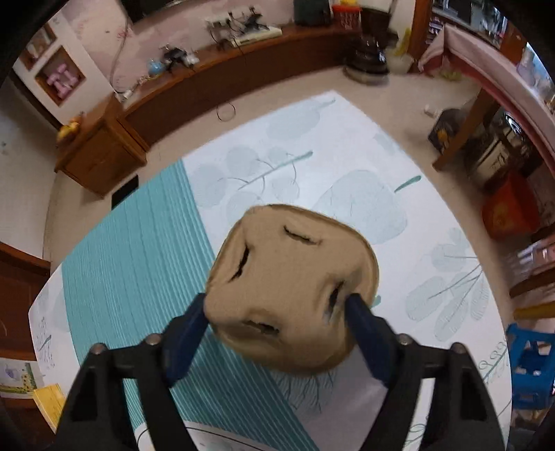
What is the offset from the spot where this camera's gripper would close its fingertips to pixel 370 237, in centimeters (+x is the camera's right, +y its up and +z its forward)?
(6.1, 3.8, 0.3)

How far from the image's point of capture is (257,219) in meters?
0.109

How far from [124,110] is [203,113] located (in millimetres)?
520

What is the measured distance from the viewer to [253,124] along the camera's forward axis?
0.177 metres

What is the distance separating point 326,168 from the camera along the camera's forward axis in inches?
5.98

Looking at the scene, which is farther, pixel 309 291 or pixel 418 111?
pixel 418 111

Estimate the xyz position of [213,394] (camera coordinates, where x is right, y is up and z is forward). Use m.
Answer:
(-0.044, -0.106, 0.112)

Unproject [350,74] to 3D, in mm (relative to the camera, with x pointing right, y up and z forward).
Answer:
(507, 1158, 1098)

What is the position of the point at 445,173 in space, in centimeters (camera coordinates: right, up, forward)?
(88.3, 34.4, 82.1)

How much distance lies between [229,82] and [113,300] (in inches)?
52.38

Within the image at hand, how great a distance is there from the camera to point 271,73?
3.474ft

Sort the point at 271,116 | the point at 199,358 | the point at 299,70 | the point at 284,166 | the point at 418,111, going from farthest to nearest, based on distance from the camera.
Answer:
1. the point at 299,70
2. the point at 418,111
3. the point at 271,116
4. the point at 284,166
5. the point at 199,358

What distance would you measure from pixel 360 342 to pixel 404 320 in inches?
2.04

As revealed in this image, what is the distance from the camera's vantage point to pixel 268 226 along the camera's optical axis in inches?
4.25

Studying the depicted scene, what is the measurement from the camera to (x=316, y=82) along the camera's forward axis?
1130mm

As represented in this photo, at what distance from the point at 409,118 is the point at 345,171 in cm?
130.8

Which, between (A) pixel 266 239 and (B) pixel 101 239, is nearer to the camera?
(A) pixel 266 239

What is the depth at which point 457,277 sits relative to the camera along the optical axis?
113mm

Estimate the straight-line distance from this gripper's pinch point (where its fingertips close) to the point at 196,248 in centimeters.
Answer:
6.9

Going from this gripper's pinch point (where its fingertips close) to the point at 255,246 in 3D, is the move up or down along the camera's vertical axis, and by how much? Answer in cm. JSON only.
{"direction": "up", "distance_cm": 3.3}

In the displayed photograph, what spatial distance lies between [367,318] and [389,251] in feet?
0.194

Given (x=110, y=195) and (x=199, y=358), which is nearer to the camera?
(x=199, y=358)

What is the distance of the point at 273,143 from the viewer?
166 millimetres

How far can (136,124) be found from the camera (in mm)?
920

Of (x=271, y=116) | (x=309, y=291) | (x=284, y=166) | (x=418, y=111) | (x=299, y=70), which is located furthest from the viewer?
(x=299, y=70)

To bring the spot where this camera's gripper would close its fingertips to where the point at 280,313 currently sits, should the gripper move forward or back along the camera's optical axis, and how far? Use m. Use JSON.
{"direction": "back", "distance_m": 0.041}

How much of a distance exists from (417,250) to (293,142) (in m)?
0.128
